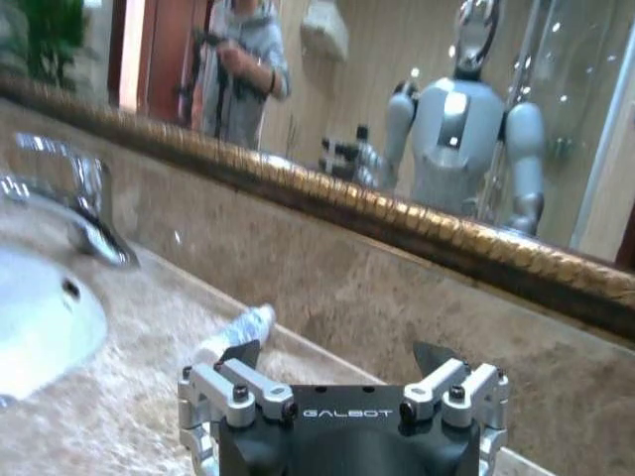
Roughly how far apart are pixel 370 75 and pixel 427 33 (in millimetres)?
467

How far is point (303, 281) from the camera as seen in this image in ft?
1.476

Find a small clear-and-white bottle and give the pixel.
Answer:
[235, 332]

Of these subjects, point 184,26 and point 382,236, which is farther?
point 184,26

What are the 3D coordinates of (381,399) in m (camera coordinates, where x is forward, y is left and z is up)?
(0.135, -0.026, -0.049)

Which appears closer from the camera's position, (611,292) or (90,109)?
(611,292)

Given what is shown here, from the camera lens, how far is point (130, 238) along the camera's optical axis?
0.589m

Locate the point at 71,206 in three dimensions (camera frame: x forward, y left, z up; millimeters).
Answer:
(477, 370, 42)

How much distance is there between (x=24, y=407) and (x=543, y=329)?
1.566ft

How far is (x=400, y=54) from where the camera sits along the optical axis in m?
2.464

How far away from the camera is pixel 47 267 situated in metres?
0.492

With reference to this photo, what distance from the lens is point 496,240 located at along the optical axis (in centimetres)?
34.5

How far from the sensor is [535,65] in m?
2.049

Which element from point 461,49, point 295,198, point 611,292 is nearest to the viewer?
point 611,292

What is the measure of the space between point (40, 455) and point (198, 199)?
34.4 centimetres

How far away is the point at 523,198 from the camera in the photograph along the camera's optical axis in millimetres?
982

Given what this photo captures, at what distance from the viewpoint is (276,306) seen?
468 millimetres

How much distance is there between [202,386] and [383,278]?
0.297m
